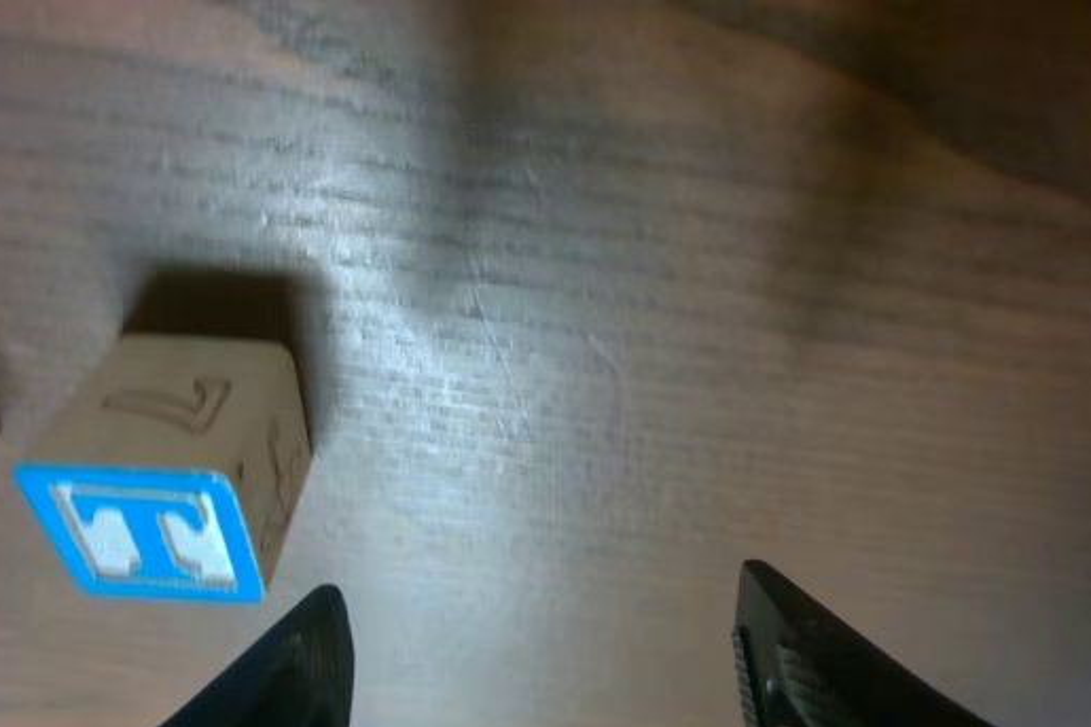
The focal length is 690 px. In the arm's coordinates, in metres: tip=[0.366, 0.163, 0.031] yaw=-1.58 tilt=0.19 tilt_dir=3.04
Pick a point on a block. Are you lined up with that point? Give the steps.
Block: pixel (164, 467)
Going straight down, the gripper lands at: (527, 440)
Offset right in the image ≈ -0.047 m
Offset up in the image ≈ 0.021 m (as if seen from straight overhead; perspective puts the point's pixel below the landing spot)
Image right, in the arm's axes = (cos(yaw), sin(yaw)) = (cos(-1.58), sin(-1.58)) = (-0.009, -1.000)
Image up, in the arm's axes = (-sin(yaw), cos(yaw)) = (1.000, -0.009)
Move = offset right * image right + offset up * image up = -0.047 * (-0.009, -1.000) + 0.021 * (1.000, -0.009) = (0.021, 0.047) m
Target = tip + move = (0.366, 0.163) + (0.021, 0.047) = (0.387, 0.210) m
Length of the move = sqrt(0.021^2 + 0.047^2) = 0.051 m
Lined up (within 0.02 m)? 0.051 >= 0.02, so no
